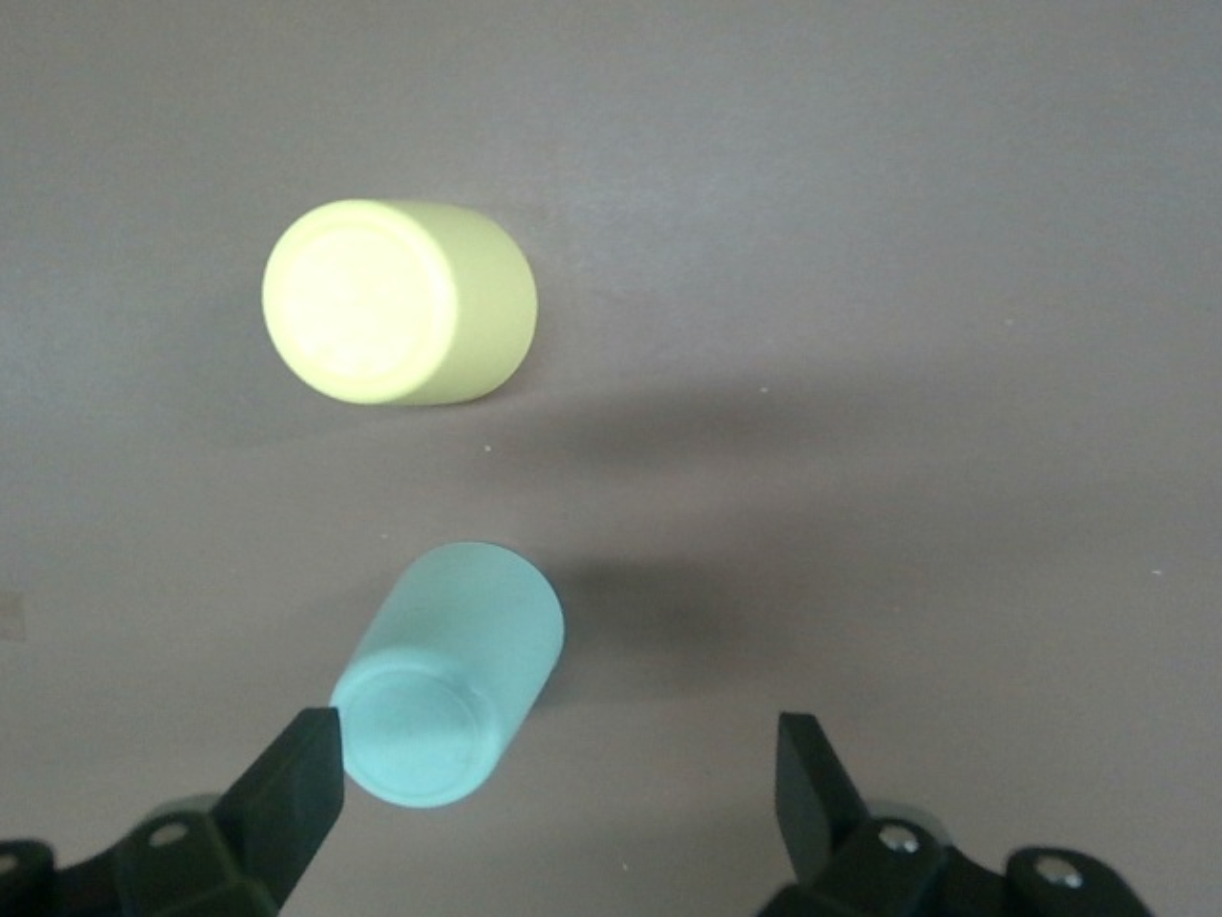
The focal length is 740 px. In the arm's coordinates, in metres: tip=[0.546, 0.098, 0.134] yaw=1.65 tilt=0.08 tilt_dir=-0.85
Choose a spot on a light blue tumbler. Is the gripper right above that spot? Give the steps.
Light blue tumbler: pixel (455, 658)
Spot straight below the gripper: (608, 552)
Error right in the image: about -0.041 m
Error up in the image: about -0.008 m
Image right, in the arm's axes = (cos(yaw), sin(yaw)) = (cos(1.65), sin(1.65)) = (-0.079, 0.997)
Image up, in the arm's axes = (-sin(yaw), cos(yaw)) = (-0.997, -0.079)
Move = error right * image right + error up * image up = -0.041 * (-0.079, 0.997) + (-0.008) * (-0.997, -0.079) = (0.011, -0.040) m
New position = tip + move = (0.546, 0.098) + (0.011, -0.040) = (0.557, 0.058) m
Distance to move = sqrt(0.011^2 + (-0.040)^2) = 0.041 m
Lined up (within 0.02 m)? 0.041 >= 0.02, so no
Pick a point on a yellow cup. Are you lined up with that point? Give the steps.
Yellow cup: pixel (396, 300)
Spot straight below the gripper: (608, 552)
Error right in the image: about -0.052 m
Error up in the image: about 0.097 m
Image right, in the arm's axes = (cos(yaw), sin(yaw)) = (cos(1.65), sin(1.65)) = (-0.079, 0.997)
Image up, in the arm's axes = (-sin(yaw), cos(yaw)) = (-0.997, -0.079)
Move = error right * image right + error up * image up = -0.052 * (-0.079, 0.997) + 0.097 * (-0.997, -0.079) = (-0.093, -0.060) m
New position = tip + move = (0.546, 0.098) + (-0.093, -0.060) = (0.453, 0.038) m
Distance to move = sqrt((-0.093)^2 + (-0.060)^2) = 0.111 m
Lined up (within 0.02 m)? 0.111 >= 0.02, so no
